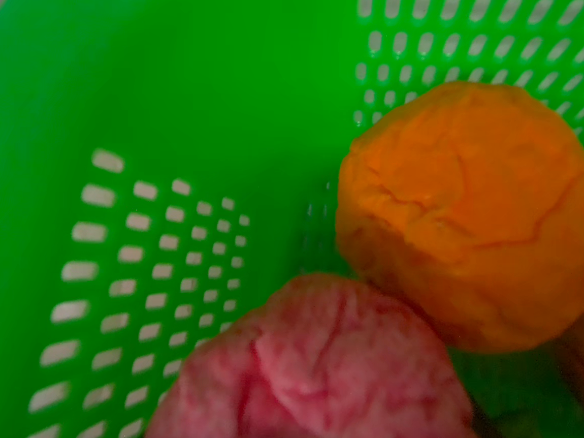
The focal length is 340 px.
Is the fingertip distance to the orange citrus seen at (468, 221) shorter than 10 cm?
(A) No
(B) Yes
B
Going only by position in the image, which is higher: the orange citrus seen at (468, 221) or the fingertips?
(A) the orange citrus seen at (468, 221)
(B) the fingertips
A
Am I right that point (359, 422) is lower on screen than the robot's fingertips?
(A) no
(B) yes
B
